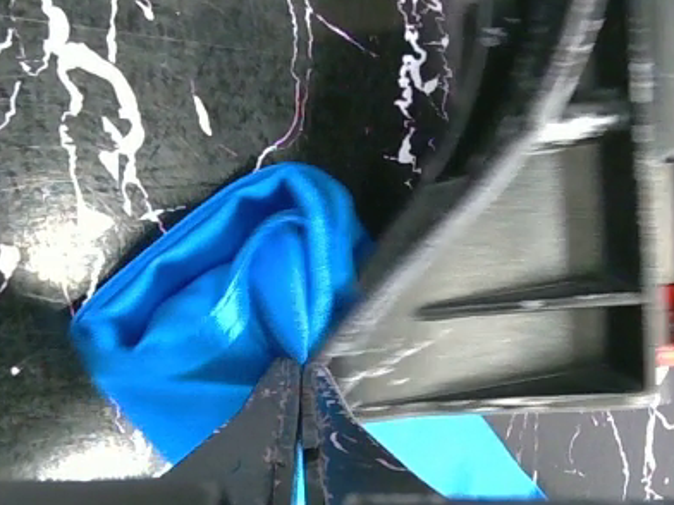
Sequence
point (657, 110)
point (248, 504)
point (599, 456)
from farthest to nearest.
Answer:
point (599, 456) > point (657, 110) > point (248, 504)

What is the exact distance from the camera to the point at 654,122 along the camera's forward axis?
0.137 metres

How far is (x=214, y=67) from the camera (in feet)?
0.571

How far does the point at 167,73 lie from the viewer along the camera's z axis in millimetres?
168

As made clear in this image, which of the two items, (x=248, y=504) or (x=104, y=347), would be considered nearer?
(x=248, y=504)

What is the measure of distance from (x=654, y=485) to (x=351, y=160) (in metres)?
0.223

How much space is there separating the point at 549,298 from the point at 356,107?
8.4 centimetres

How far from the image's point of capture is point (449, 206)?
0.486 ft

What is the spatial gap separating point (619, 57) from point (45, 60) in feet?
0.408

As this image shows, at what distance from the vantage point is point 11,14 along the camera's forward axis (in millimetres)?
147

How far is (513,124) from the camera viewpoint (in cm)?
14.4

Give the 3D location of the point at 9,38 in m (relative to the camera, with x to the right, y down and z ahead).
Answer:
(-0.072, -0.047, 0.148)

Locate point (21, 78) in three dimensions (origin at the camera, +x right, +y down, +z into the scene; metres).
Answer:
(-0.071, -0.039, 0.149)

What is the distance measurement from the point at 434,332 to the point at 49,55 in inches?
4.23

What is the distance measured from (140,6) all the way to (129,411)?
0.097 m

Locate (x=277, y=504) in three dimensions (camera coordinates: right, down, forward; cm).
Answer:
(-0.7, 2.8, 7.3)

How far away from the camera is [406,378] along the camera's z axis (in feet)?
0.497

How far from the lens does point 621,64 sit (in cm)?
14.0

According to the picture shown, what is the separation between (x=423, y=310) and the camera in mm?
150

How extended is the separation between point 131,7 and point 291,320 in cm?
8.4

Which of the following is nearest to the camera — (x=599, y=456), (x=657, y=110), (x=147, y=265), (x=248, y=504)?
(x=248, y=504)

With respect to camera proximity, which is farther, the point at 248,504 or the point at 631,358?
the point at 631,358
